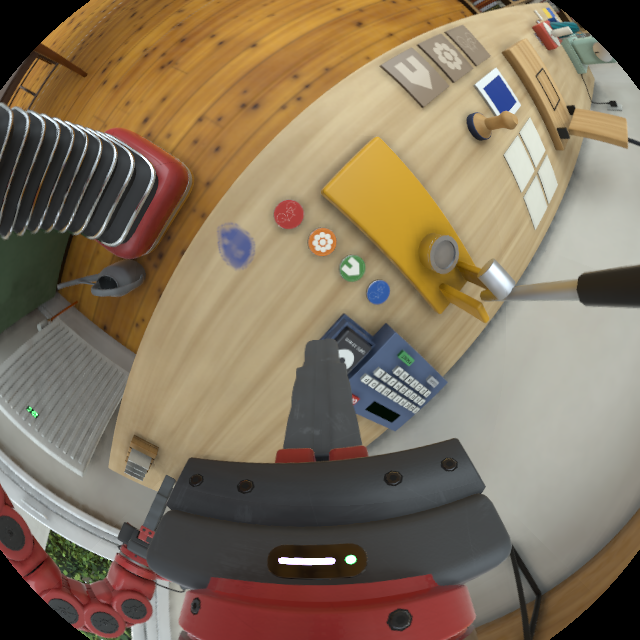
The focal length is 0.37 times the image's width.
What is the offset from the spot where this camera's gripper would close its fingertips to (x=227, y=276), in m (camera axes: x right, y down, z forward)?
(-0.120, -0.077, 0.118)

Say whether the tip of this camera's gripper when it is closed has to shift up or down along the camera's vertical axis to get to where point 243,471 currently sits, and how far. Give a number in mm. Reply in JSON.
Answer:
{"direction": "down", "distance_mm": 20}

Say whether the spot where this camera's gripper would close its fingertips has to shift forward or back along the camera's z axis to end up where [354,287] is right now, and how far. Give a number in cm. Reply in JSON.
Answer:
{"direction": "forward", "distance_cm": 16.1}

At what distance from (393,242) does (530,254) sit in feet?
1.323

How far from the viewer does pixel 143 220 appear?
639mm

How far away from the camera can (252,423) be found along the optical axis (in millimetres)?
399

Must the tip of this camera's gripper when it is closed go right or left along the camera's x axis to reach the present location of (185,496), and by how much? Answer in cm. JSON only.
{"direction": "left", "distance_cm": 3.7}

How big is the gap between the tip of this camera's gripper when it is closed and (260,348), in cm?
19.3

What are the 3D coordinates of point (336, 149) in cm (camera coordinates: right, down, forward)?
(2.1, -21.3, 24.4)

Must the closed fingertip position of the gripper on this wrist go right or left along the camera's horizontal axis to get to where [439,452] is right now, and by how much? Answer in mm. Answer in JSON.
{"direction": "right", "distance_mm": 30}

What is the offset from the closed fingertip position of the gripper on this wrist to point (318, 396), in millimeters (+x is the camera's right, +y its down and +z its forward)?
(-2, 13, -65)

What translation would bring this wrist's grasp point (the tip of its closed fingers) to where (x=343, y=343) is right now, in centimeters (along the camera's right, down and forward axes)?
(3.1, 1.1, 16.1)

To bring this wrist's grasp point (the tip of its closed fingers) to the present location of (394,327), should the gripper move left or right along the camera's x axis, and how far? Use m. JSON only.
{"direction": "right", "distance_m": 0.119}

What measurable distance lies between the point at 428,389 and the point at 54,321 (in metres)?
1.512

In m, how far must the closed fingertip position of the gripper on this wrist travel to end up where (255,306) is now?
0.172

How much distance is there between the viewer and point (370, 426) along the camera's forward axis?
0.472 m

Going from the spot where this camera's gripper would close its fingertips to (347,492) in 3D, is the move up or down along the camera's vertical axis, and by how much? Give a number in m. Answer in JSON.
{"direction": "down", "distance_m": 0.019}

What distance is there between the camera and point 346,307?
339 mm

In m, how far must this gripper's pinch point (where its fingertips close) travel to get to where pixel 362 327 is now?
0.202

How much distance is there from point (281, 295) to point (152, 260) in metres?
0.979
